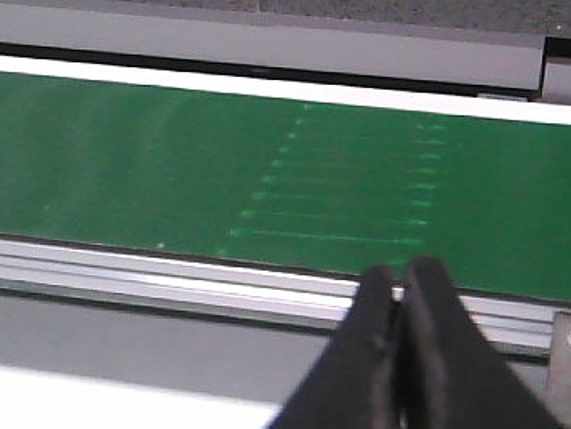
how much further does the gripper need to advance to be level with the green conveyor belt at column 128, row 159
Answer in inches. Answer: 9.8 inches.
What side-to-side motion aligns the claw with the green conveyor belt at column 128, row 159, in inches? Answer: Should be 5.2 inches left.
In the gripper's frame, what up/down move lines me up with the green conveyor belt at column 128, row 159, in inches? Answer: Move 3.4 inches down.
